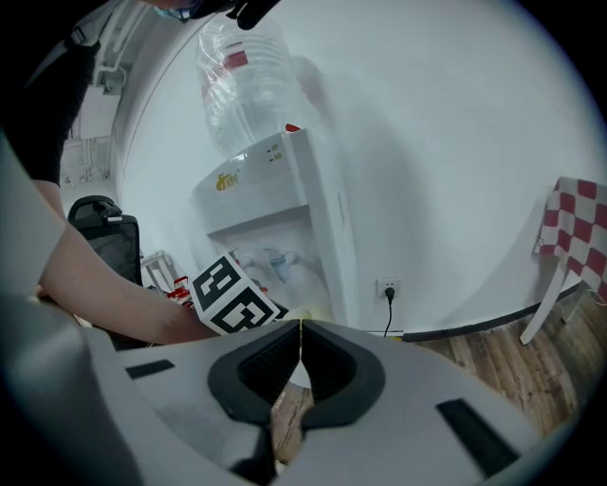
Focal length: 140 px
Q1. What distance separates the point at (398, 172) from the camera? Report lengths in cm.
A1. 32.1cm

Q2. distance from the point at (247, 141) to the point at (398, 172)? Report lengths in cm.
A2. 38.0cm

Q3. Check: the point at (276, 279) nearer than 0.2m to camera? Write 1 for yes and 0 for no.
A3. 0

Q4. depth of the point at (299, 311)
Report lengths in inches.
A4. 11.6in

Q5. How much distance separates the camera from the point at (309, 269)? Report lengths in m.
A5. 0.246m

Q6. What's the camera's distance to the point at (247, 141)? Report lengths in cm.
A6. 24.5cm

